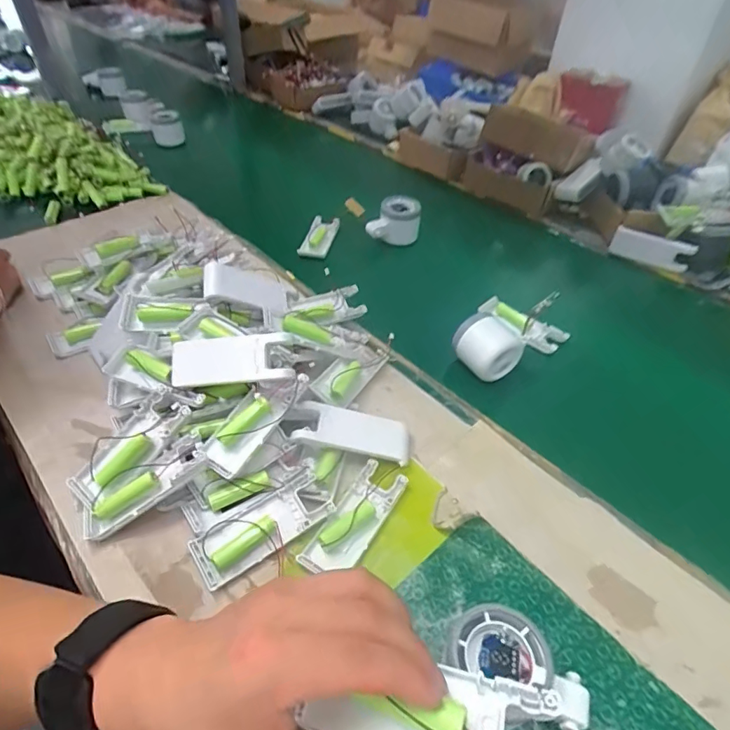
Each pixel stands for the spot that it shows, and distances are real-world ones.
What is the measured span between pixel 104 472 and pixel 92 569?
7.0 cm

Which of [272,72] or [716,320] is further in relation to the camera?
[272,72]

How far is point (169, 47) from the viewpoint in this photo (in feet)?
5.115

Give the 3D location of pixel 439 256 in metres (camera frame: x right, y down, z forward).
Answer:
(0.122, -0.176, 0.774)

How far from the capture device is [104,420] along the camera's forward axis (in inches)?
17.45

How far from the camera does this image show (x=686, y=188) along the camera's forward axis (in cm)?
68.3

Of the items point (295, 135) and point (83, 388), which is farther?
point (295, 135)

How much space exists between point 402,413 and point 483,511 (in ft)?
0.393

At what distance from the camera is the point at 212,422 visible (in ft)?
1.336

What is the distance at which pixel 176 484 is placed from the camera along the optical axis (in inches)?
14.33

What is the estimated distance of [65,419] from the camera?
1.479 feet

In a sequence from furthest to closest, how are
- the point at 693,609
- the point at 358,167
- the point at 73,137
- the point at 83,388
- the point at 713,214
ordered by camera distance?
the point at 358,167 → the point at 73,137 → the point at 713,214 → the point at 83,388 → the point at 693,609

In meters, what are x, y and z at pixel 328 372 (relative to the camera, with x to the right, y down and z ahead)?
(-0.036, 0.007, 0.468)

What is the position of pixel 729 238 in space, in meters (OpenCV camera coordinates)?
(0.495, -0.172, 0.645)

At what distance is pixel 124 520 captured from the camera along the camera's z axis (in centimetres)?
36.2

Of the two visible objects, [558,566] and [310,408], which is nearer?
[558,566]

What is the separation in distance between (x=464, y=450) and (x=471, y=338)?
0.420ft

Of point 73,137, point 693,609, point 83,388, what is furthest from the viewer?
point 73,137

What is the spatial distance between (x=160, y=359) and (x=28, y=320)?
0.270 m

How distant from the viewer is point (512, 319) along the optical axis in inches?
23.98

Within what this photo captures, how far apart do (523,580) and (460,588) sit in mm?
47

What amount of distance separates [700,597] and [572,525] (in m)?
0.095

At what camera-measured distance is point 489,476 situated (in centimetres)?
41.2
